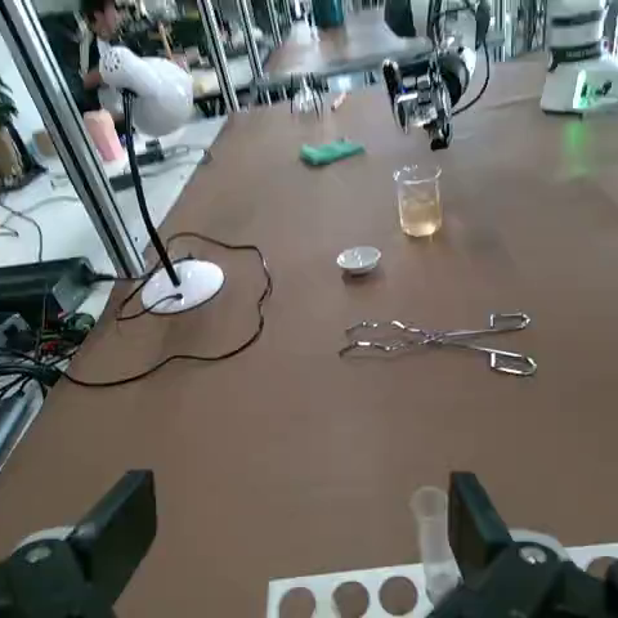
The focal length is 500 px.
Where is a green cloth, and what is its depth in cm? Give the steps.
Position in the image: (326, 153)
Opposite edges: (300, 156), (364, 148)
Size in pixels = sqrt((364 - 300)**2 + (156 - 148)**2) = 64 px
True size ~ 16.2 cm
Depth = focal length * true size / size in pixels = 500 * 16.2 / 64 = 126.6 cm
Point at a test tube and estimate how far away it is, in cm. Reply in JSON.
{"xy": [429, 501], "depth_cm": 44.1}
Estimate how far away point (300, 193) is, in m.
1.086
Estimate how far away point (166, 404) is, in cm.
60.8
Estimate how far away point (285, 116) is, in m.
1.691
